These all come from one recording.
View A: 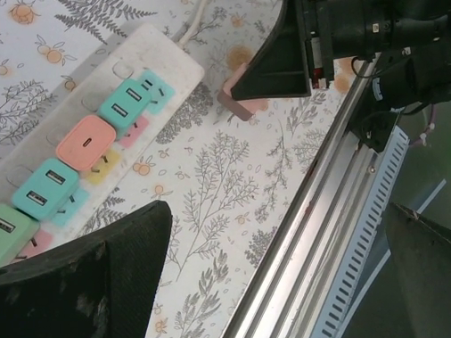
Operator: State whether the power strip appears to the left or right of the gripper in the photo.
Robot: Left
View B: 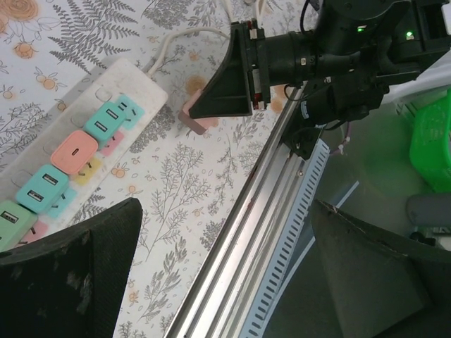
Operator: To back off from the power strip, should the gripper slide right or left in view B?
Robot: Right
